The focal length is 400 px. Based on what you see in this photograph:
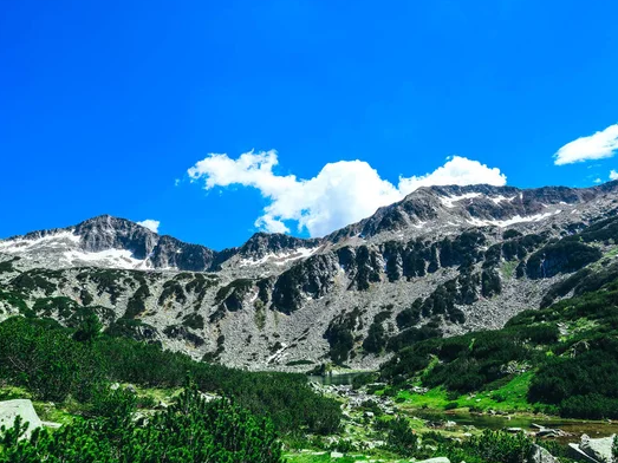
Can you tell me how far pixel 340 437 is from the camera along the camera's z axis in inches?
1140

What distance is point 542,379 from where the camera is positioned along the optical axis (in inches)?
1783

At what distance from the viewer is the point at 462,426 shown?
37630mm

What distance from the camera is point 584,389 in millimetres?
41976

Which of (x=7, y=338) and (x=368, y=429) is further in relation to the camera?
(x=368, y=429)

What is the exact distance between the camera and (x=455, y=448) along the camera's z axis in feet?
78.8

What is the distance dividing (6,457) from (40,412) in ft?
51.0

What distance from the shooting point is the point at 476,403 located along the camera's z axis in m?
49.1

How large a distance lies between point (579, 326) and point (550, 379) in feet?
81.2

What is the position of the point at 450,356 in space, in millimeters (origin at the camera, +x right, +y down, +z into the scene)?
(26538, 23262, 72913)

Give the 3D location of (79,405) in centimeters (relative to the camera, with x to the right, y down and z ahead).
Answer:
(-1416, 1079, 2499)

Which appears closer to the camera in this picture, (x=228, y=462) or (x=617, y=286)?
(x=228, y=462)

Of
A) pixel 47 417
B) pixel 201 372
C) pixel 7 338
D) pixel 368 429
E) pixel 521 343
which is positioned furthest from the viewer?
pixel 521 343

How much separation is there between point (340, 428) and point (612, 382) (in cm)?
3077

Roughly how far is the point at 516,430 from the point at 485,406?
15.2 metres

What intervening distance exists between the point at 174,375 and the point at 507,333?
55.8 m

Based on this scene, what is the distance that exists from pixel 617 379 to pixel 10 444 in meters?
51.2

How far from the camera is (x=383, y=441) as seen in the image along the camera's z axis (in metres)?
27.9

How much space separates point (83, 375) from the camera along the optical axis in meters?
27.4

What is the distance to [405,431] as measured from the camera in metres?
28.3

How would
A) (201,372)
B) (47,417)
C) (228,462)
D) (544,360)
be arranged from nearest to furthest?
(228,462)
(47,417)
(201,372)
(544,360)

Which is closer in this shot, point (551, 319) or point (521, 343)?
point (521, 343)

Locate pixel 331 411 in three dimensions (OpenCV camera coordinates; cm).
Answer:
(199, 1565, 3428)
